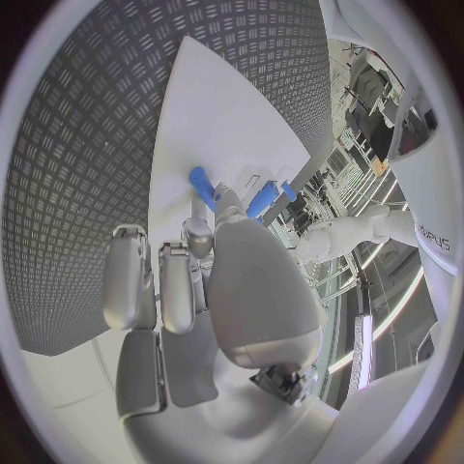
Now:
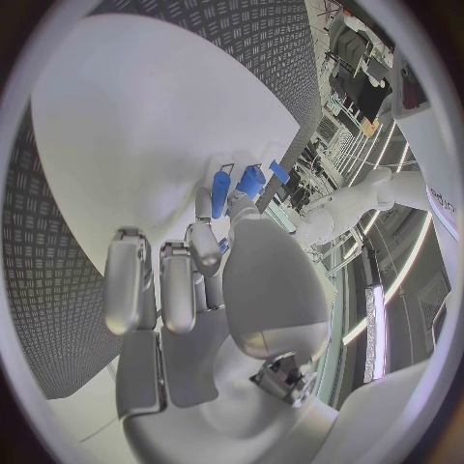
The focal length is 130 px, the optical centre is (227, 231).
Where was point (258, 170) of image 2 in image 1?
[275, 185]
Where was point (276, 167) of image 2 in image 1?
[287, 187]
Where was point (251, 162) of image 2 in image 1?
[270, 178]
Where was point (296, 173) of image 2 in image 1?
[302, 198]
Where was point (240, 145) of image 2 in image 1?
[264, 163]
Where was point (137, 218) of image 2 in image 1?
[190, 193]
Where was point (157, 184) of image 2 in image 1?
[211, 173]
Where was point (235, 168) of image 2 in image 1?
[259, 180]
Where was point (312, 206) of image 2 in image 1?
[313, 228]
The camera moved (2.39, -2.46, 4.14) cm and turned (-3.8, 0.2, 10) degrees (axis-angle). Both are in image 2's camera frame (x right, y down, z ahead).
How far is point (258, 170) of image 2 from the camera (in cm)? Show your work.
Same point in image 1: (275, 185)
Lens distortion: too large to triangulate
Estimated depth ≈ 14.6 cm
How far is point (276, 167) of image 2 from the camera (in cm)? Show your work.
Same point in image 1: (287, 187)
Lens distortion: too large to triangulate
Estimated depth ≈ 23.2 cm
